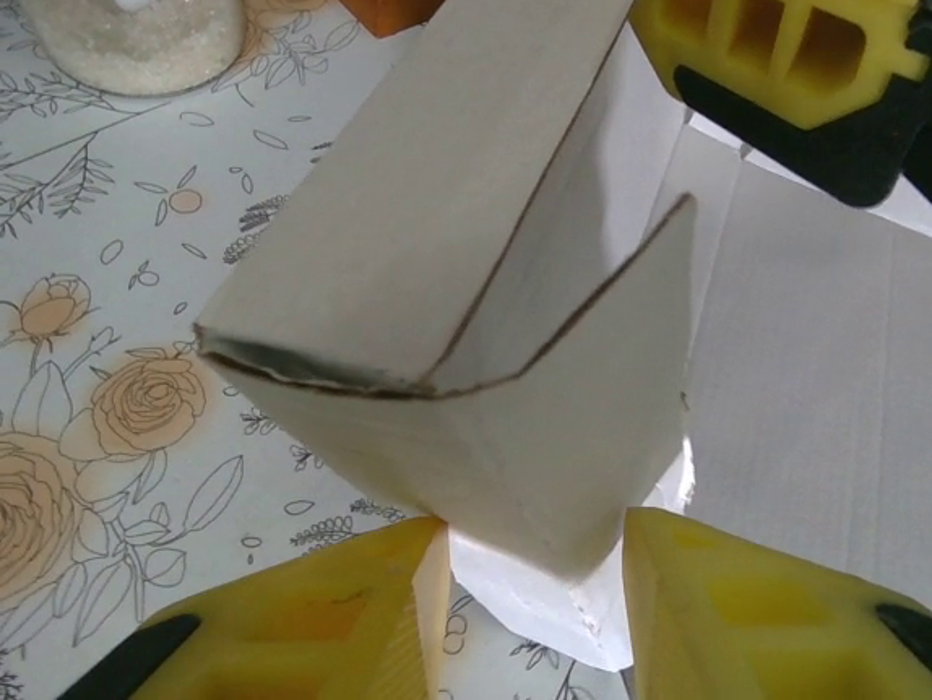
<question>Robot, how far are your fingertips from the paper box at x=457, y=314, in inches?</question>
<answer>About 2.1in</answer>
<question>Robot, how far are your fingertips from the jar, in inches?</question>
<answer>About 7.6in</answer>
